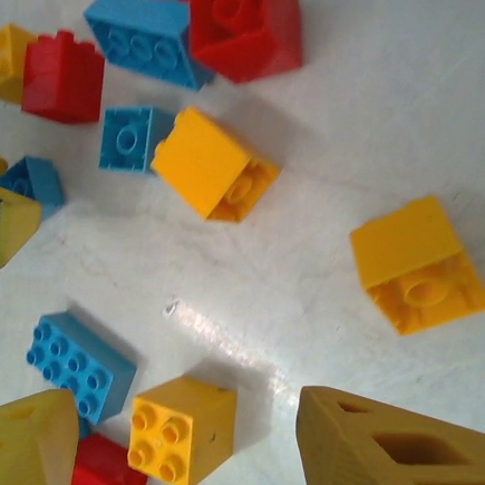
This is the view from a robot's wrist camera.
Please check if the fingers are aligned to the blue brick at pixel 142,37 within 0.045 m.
No
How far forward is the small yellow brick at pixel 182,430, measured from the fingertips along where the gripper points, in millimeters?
58 mm
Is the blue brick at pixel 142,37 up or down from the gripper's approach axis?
Up
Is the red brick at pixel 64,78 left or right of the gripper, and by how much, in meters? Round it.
Left: 0.06 m
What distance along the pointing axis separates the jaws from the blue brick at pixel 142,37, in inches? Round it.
6 in
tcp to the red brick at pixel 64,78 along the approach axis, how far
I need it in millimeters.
180 mm
